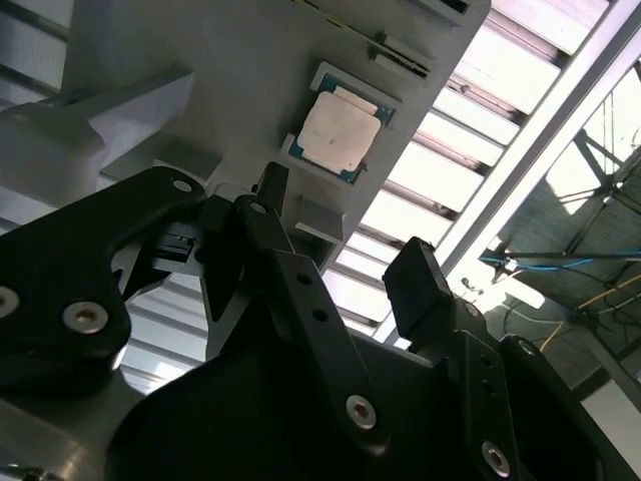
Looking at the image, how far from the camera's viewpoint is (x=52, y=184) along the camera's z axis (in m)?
0.134

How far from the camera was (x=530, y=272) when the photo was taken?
1.261 metres

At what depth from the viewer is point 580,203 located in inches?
46.27

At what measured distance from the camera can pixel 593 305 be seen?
4.402 ft

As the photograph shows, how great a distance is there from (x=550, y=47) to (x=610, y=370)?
1262 millimetres

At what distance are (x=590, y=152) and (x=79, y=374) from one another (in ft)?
4.406

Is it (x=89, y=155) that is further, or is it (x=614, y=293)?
(x=614, y=293)

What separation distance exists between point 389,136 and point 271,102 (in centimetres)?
7.9

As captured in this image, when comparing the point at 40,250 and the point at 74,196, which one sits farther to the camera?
the point at 74,196

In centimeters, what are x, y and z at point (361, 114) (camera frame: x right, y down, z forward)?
(2.6, -7.5, 24.1)

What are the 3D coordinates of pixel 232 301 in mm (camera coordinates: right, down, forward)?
(-22, 16, 100)

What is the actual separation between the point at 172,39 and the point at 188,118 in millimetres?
47

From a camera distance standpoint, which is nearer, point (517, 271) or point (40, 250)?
point (40, 250)

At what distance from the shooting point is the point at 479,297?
4.358 feet

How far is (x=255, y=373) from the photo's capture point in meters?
0.071

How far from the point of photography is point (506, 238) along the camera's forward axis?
1243 mm

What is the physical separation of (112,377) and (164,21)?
0.235 meters

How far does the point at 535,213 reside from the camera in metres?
1.197

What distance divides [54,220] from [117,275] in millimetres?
16

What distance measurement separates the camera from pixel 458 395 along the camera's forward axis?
78mm

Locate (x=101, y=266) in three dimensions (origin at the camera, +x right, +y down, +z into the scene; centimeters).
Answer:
(-3.9, 0.5, 7.1)

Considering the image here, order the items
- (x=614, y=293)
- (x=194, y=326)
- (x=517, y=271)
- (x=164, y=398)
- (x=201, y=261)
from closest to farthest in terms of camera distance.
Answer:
(x=164, y=398), (x=201, y=261), (x=194, y=326), (x=517, y=271), (x=614, y=293)

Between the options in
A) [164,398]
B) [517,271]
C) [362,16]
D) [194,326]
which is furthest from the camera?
[517,271]
